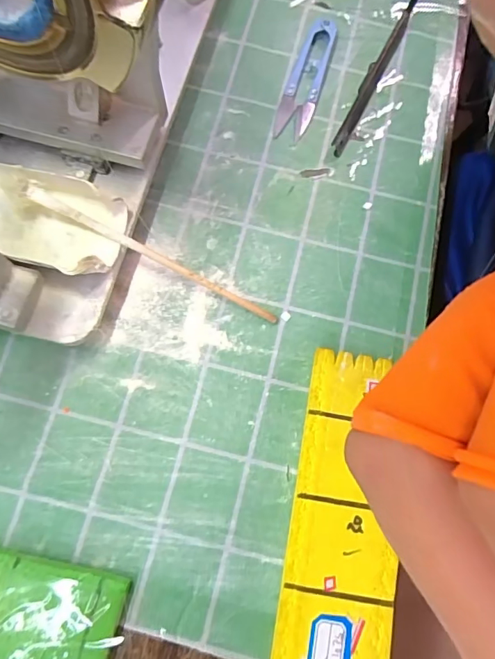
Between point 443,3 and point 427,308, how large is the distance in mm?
253

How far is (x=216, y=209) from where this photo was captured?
31.0 cm

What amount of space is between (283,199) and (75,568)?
9.81 inches

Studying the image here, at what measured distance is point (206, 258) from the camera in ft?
0.986

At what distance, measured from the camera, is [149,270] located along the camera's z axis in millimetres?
298

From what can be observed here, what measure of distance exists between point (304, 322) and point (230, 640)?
0.179 m

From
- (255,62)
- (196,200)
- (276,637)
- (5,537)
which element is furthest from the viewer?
(255,62)

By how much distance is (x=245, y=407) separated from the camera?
27.2cm

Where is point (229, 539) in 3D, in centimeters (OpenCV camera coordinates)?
(-0.9, 11.4, 25.0)

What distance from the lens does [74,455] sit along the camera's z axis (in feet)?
0.869

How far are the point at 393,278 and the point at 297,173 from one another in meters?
0.097

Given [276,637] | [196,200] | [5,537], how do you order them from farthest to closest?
[196,200] > [5,537] > [276,637]

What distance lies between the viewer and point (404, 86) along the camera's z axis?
0.332 m

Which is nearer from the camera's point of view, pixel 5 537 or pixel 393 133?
pixel 5 537

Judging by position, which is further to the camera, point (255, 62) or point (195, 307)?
point (255, 62)

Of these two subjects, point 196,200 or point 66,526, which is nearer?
point 66,526

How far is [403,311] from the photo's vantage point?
292 millimetres

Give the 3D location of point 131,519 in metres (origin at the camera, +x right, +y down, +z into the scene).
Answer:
(-0.063, 0.104, 0.254)

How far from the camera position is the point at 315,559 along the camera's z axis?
0.237 m

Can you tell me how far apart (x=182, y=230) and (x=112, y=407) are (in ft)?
0.394

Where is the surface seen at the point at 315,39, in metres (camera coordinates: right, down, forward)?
(0.050, -0.212, 0.346)

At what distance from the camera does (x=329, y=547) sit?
0.239m

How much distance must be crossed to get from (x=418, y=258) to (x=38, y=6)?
0.777 ft
